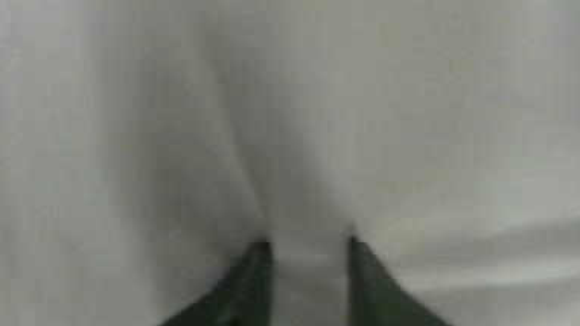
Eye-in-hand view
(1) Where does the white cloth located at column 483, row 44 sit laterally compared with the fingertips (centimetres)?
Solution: right 4.1 centimetres
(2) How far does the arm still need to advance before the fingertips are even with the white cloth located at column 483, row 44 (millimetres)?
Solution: 30 millimetres
